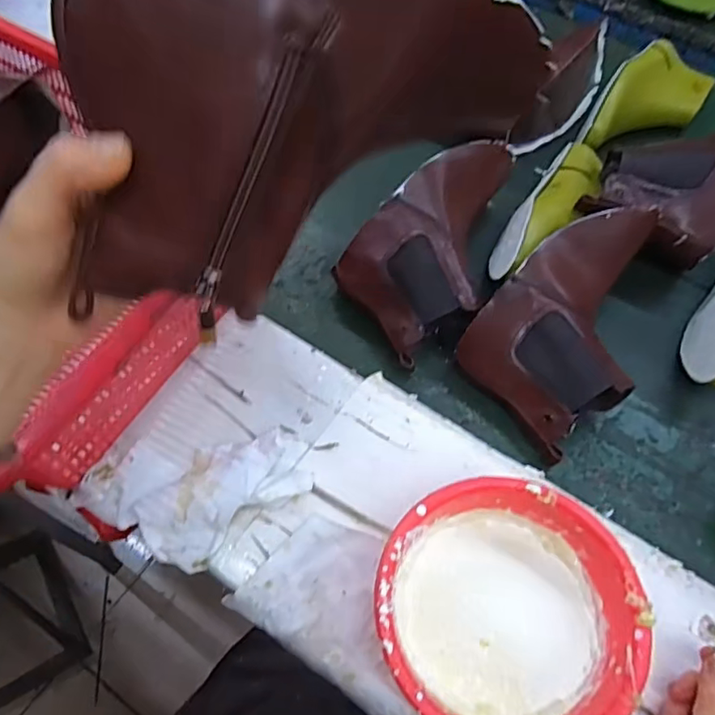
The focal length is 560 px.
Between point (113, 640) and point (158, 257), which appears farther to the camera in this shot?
point (113, 640)

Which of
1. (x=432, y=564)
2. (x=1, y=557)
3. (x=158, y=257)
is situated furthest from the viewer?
(x=1, y=557)

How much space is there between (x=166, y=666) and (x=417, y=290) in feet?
3.28

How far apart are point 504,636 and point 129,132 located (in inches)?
16.90

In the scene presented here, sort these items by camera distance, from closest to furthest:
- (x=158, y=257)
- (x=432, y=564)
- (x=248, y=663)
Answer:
(x=158, y=257)
(x=432, y=564)
(x=248, y=663)

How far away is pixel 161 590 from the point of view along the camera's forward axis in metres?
1.14

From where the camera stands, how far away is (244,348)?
0.57 m

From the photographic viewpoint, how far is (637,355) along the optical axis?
648 mm

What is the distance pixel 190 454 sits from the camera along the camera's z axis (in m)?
0.51

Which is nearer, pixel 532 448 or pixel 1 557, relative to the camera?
pixel 532 448

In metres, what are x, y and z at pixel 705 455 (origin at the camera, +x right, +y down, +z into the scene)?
(0.349, 0.102, 0.580)

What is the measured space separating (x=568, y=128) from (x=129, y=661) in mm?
1243

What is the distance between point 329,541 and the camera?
472mm

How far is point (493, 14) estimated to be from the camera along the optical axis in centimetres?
25.8

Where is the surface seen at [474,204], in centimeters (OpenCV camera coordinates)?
(13.2, -17.2, 66.7)

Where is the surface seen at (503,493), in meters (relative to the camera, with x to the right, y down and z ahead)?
(0.115, 0.110, 0.445)

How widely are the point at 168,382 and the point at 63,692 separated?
89.6 centimetres

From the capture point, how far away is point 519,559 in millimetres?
462

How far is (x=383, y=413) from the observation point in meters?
0.54

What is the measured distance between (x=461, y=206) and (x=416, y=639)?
457mm

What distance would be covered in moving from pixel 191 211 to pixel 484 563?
36.6cm

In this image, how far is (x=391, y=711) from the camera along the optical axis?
422 mm

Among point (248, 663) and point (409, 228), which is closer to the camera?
point (248, 663)
